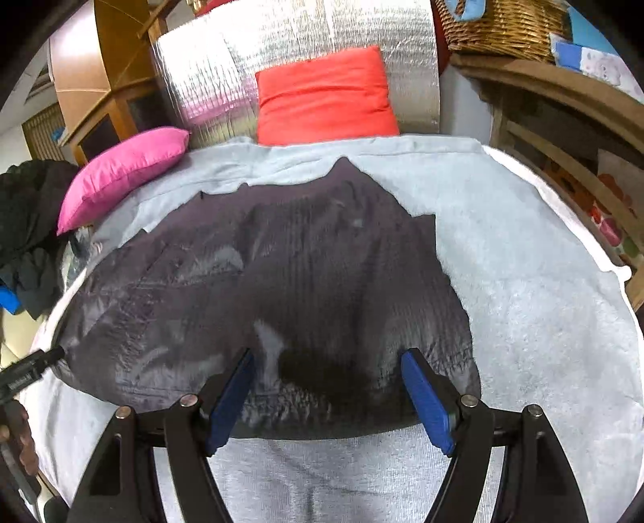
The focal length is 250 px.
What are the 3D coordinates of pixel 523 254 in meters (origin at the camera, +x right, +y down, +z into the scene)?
(0.227, -0.032, 0.217)

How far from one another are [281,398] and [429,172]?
1.290ft

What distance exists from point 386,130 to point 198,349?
25.88 inches

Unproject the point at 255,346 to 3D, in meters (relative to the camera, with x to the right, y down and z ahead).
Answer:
(-0.042, 0.038, 0.139)

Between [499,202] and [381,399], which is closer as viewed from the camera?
[381,399]

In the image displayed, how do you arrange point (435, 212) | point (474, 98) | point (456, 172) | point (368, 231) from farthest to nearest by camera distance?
1. point (474, 98)
2. point (456, 172)
3. point (435, 212)
4. point (368, 231)

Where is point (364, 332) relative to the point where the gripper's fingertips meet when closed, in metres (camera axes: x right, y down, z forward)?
(0.020, -0.008, 0.008)

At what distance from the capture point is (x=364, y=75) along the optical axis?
524 millimetres

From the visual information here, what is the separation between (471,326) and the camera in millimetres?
178

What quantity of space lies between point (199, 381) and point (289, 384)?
0.06 metres

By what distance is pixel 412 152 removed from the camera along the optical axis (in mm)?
427

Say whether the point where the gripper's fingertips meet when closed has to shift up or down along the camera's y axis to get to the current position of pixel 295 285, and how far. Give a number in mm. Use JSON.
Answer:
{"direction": "up", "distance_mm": 34}

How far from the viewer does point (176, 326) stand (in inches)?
6.22

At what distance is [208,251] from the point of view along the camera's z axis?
8.30 inches

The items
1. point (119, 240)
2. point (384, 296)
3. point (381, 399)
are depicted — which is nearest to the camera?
point (381, 399)

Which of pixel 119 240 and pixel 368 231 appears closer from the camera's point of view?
pixel 368 231

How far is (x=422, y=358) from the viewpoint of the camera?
100mm

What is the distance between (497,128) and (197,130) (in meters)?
1.16

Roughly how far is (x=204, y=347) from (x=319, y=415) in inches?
3.32

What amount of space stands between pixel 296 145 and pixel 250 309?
489 millimetres

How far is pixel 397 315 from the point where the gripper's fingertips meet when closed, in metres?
0.04

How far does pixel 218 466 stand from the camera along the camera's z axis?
13.4 cm

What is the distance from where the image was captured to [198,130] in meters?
0.76

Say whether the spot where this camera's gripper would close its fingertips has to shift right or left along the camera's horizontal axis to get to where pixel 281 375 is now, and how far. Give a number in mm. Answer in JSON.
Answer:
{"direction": "left", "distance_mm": 25}

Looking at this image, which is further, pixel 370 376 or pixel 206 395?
pixel 370 376

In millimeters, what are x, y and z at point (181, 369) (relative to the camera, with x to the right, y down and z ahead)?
(-93, 55, 132)

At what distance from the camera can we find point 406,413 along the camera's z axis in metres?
0.11
